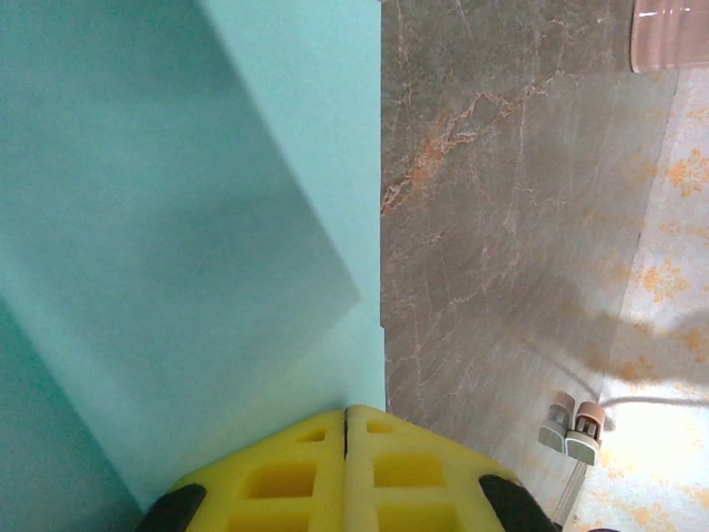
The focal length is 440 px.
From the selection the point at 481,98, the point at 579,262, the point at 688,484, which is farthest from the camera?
the point at 688,484

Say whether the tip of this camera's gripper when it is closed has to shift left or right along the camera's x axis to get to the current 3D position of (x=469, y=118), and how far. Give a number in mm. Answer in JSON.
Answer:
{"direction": "right", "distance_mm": 30}

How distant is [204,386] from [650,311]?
2.244 ft

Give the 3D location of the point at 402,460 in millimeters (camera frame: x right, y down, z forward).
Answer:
(9, 31, 70)

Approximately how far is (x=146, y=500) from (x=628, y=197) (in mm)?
434

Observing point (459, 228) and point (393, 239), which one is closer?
point (393, 239)

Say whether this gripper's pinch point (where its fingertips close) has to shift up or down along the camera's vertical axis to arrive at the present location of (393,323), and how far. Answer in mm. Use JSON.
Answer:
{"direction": "up", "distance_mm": 21}

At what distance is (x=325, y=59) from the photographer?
7.0 cm

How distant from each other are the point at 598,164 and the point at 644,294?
1.441 ft

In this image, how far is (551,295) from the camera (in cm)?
23.0

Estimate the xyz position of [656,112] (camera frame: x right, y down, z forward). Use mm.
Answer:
(289, -145, 405)

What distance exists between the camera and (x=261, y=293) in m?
0.070

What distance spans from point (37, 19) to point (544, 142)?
0.164m

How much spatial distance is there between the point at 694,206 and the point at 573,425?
13.67 inches

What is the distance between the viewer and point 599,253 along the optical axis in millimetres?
324

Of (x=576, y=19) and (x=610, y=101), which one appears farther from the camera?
(x=610, y=101)

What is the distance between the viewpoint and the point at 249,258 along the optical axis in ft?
0.220

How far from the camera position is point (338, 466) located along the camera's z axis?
6.6 centimetres

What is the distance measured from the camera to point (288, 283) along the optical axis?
75 mm

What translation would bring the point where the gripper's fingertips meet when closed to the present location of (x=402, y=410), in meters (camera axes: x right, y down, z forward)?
(0.014, 0.005, 0.027)

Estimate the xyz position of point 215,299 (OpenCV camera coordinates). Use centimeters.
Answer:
(-2.0, 0.5, 6.4)

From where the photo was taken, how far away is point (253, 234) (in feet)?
0.218

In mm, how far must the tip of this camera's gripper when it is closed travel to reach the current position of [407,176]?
56

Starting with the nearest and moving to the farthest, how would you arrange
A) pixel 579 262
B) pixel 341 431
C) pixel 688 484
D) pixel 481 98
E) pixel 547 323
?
pixel 341 431
pixel 481 98
pixel 547 323
pixel 579 262
pixel 688 484

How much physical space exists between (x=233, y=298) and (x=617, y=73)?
26.6 centimetres

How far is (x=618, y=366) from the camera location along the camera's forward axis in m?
0.623

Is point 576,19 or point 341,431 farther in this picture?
point 576,19
